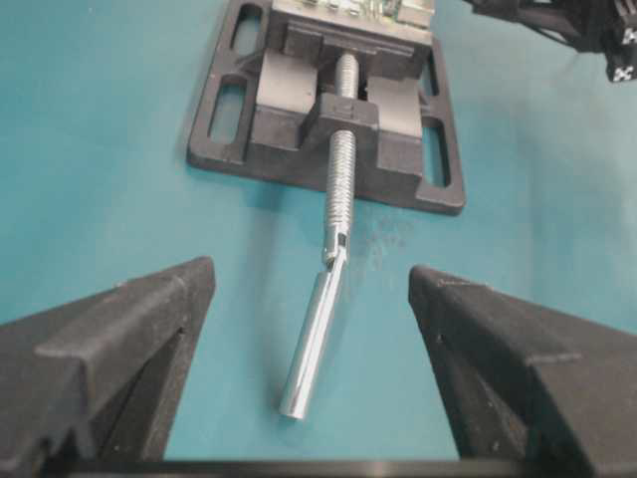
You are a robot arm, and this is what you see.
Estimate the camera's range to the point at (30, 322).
10.3 centimeters
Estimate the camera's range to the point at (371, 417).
27.8 centimeters
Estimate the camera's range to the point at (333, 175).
31.1 centimeters
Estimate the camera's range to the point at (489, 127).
44.5 centimeters
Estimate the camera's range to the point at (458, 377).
13.6 centimeters
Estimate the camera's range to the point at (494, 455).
12.2 centimeters
